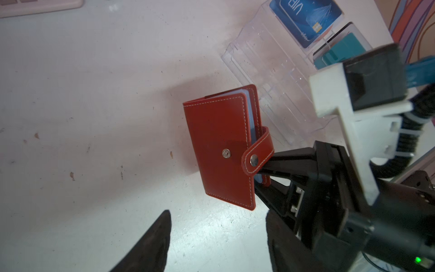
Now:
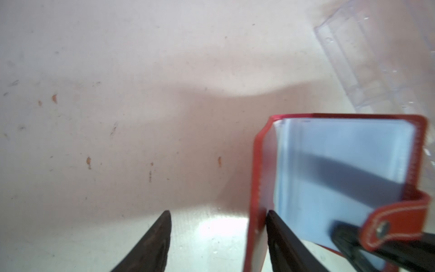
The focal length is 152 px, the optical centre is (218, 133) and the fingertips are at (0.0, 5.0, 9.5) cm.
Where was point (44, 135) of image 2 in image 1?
[31, 164]
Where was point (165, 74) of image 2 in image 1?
[121, 103]
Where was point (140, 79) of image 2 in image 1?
[104, 110]
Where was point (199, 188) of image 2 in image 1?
[160, 175]
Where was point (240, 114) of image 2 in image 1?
[180, 120]
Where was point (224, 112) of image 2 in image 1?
[169, 121]
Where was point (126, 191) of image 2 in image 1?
[105, 190]
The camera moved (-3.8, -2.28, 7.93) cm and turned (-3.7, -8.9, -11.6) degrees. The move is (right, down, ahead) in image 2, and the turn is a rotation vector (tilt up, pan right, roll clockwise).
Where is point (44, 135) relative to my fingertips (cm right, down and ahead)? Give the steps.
In image 1: (31, 164)
Lens distortion: small
With the camera's turn undone = (31, 164) rotated by (3.7, 8.9, 11.6) degrees = (80, 120)
Disparity in x = 80 - 44 = 36 px
Pixels from centre = 80 - 218 = -138 px
Depth = (focal length * move right - pixels from centre * move ahead) / disparity = (152 * (-3.8) - (-138) * 7.93) / 36 = (-577.6 - (-1094.34)) / 36 = 516.74 / 36 = 14.4 cm
Right of the camera = (x - centre x) * depth / focal length = (44 - 218) * 14.4 / 152 = -16.5 cm
Down from the camera = (y - centre y) * depth / focal length = (135 - 133) * 14.4 / 152 = 0.2 cm
Offset = (right, down, depth) - fingertips = (-16.5, 0.2, 14.4) - (0.0, 5.0, 9.5) = (-16.5, -4.8, 4.9) cm
Between the fingers? no
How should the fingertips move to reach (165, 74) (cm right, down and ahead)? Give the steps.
In image 1: (121, 103)
Lens distortion: small
With the camera's turn undone = (121, 103) rotated by (3.7, 8.9, 11.6) degrees = (158, 80)
Disparity in x = 158 - 165 = -7 px, too small to triangulate
Estimated depth ≈ 15.2 cm
Right of the camera ≈ -5.3 cm
Down from the camera ≈ -5.5 cm
Offset = (right, down, depth) - fingertips = (-5.3, -5.5, 15.2) - (0.0, 5.0, 9.5) = (-5.3, -10.5, 5.7) cm
Between the fingers? no
